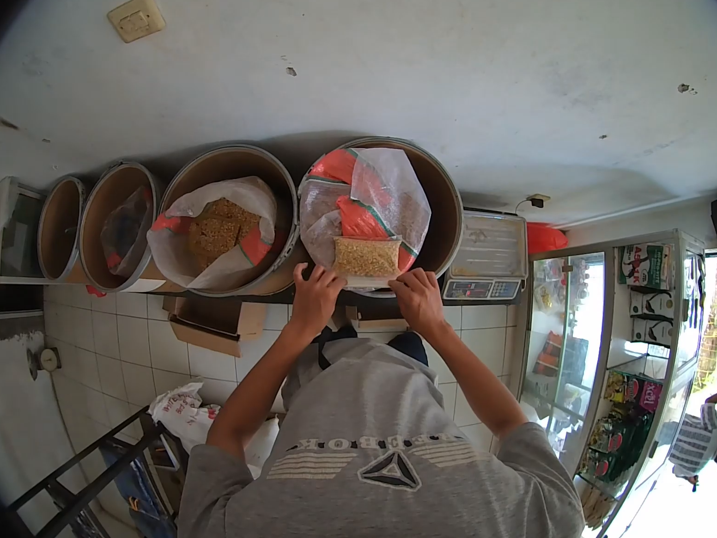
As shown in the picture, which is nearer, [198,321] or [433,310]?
[433,310]

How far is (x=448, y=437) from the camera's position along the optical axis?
0.265m

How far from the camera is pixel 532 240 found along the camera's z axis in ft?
4.485

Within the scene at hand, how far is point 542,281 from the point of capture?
1279 mm

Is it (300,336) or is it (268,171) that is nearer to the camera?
(300,336)

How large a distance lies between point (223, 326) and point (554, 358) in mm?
1749

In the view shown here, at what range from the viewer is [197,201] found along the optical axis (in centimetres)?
56.5

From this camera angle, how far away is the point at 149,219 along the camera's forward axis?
66.7 cm

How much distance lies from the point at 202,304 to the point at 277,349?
0.842 metres

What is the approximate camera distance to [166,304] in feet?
3.754

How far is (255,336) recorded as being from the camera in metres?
1.230

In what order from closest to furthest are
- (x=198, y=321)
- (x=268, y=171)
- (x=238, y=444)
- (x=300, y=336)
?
(x=238, y=444) < (x=300, y=336) < (x=268, y=171) < (x=198, y=321)

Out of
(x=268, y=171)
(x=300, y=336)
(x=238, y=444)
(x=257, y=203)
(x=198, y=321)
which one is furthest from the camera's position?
(x=198, y=321)

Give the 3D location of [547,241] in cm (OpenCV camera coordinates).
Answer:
(104.2, -15.6, 132.0)

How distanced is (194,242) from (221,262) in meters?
0.246

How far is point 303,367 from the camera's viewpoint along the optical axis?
48.4 cm

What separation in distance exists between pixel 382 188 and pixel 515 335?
50.73 inches

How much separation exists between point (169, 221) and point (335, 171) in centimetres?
41.5

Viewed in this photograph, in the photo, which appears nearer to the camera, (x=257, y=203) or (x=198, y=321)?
(x=257, y=203)

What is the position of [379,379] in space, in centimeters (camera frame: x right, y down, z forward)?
(2.9, 15.9, 38.7)

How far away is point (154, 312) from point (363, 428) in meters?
1.540

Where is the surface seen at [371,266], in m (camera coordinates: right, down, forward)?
(0.026, -0.004, 0.570)

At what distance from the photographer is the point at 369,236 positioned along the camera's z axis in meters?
0.592
